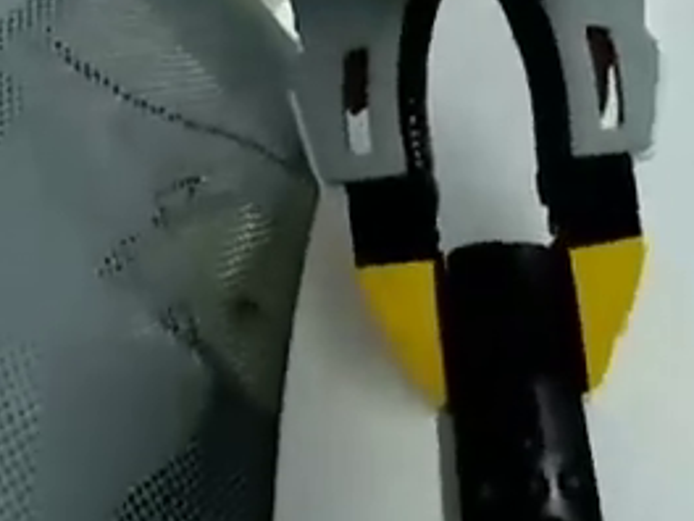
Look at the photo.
Does the gap between the lens and the surface at x=516, y=64 exceed 0.1 meters? Write 1 for yes and 0 for no. -> 1
What's the depth to the surface at x=327, y=453? -> 0.165 meters
What's the camera's distance to the surface at x=232, y=9? -> 0.253 meters
Between the surface at x=471, y=14 and the surface at x=469, y=174, which is further from where the shot was taken? -> The surface at x=471, y=14
Please tell me the depth of the surface at x=353, y=96 as seen from the camera. -> 0.142 meters
